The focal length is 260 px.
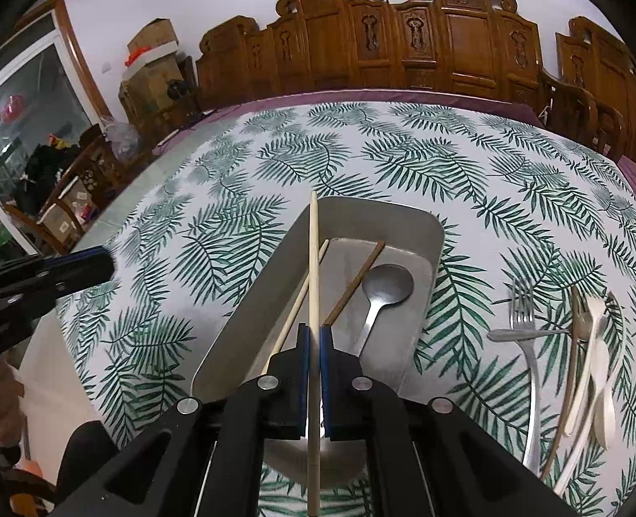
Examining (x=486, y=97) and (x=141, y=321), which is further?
(x=486, y=97)

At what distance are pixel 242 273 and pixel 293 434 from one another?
8.85 inches

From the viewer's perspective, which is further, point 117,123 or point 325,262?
point 117,123

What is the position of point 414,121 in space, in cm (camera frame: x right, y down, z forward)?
(19.4, -27.8, 44.0)

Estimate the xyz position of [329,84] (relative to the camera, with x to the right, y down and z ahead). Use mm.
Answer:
(61, -910, 1124)

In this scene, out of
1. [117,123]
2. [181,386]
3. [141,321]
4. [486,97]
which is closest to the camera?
[181,386]

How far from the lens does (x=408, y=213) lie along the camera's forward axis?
204mm

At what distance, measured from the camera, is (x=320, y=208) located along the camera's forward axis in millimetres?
237

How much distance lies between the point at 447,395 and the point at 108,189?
1.509 metres

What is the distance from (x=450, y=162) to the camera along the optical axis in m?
0.325

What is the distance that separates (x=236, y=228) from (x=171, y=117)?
170.7cm

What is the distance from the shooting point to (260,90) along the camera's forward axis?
1.319 metres

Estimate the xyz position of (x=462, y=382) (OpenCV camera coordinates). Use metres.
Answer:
(0.108, 0.090, 0.152)

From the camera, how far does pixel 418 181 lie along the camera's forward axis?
12.11 inches

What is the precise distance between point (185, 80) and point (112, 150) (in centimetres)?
74.8

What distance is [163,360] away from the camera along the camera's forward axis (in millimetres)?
220

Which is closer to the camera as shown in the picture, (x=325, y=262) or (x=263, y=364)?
(x=263, y=364)

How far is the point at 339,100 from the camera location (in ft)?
3.146

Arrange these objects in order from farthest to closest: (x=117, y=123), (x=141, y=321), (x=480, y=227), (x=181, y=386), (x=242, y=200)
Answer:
(x=117, y=123)
(x=242, y=200)
(x=141, y=321)
(x=480, y=227)
(x=181, y=386)

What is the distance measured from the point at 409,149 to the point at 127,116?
7.307ft

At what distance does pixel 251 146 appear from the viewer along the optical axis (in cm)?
51.2

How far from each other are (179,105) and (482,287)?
2.019m

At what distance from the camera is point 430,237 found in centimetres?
20.2
